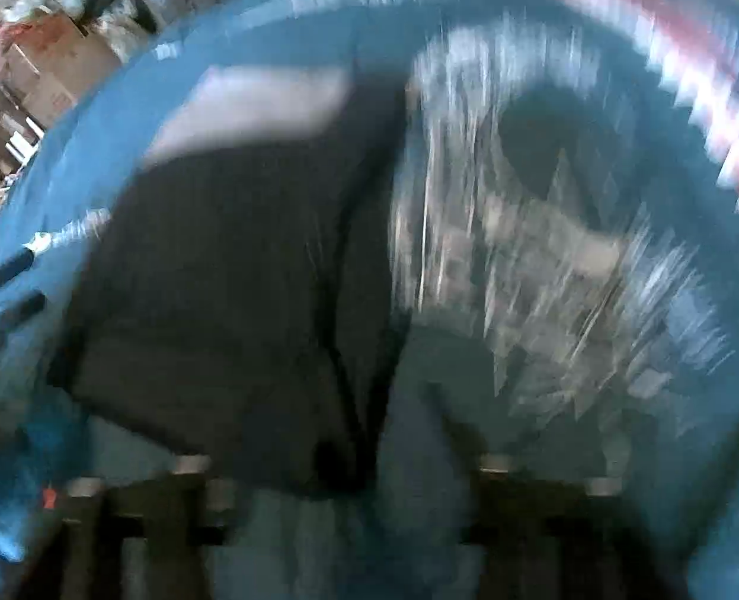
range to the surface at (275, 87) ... 24.4 centimeters
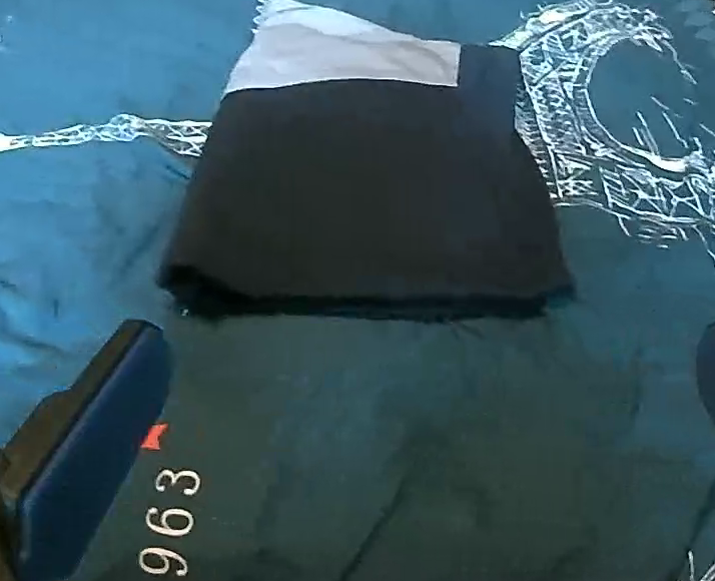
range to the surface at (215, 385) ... 37.3 centimeters
